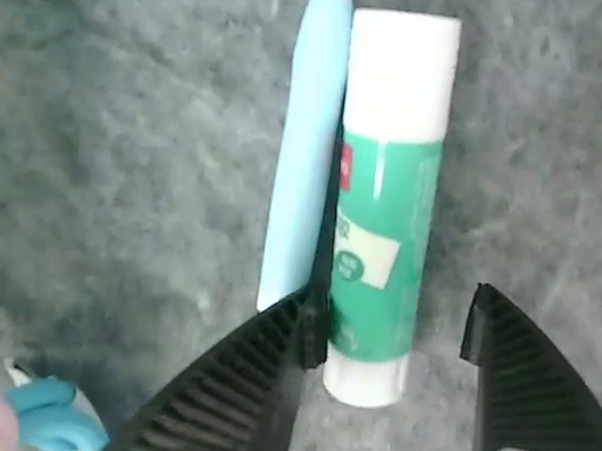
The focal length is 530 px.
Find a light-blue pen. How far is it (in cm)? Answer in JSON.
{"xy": [321, 51], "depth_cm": 10.9}
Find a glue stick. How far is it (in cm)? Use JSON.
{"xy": [402, 55], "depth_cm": 9.6}
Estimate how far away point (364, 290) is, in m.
0.114
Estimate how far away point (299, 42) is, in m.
0.108
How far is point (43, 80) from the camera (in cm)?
11.4
